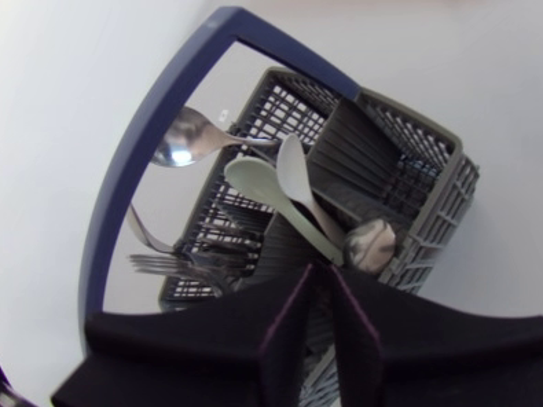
### Compare the blue handle located at (151, 142) with point (160, 211): which one is closer to the camera?
the blue handle located at (151, 142)

### So how far is the blue handle located at (151, 142) from the metal spoon located at (182, 139)?
3.8 in

### Depth reading at the metal spoon located at (182, 139)?
8.1 in

### I'm trying to figure out if point (308, 74) or point (323, 180) is closer to the camera. Which?
point (308, 74)

